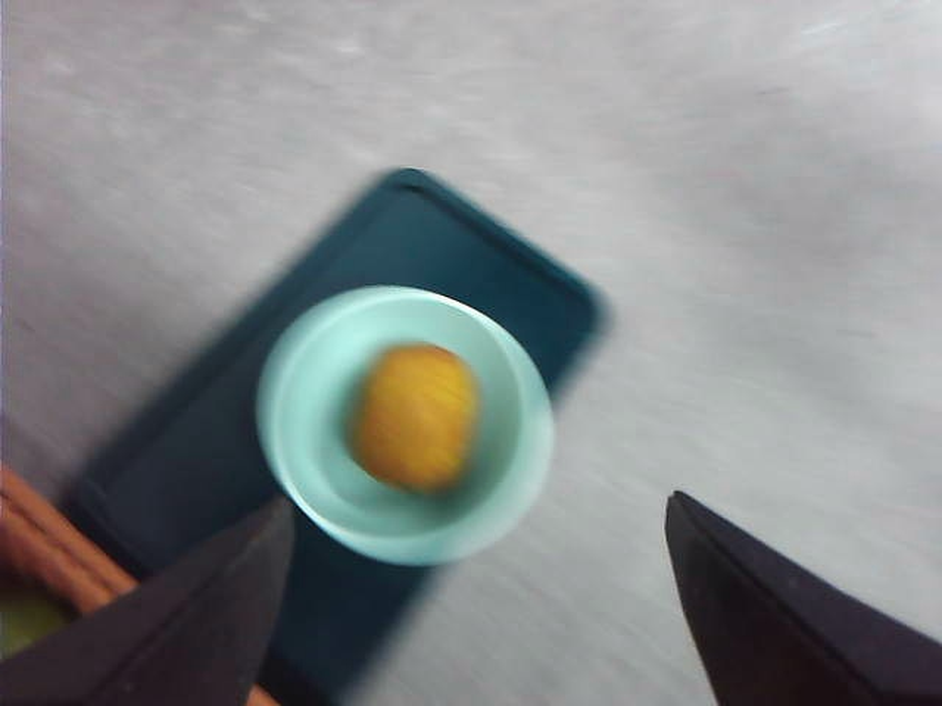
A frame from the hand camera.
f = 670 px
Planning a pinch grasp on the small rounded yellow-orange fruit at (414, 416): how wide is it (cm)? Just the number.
6.0

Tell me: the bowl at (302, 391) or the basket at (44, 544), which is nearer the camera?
basket

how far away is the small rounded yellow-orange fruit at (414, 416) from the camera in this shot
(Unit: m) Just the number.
0.306

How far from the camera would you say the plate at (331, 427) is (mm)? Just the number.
332

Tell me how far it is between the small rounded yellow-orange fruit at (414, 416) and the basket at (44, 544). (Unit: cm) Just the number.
14.9

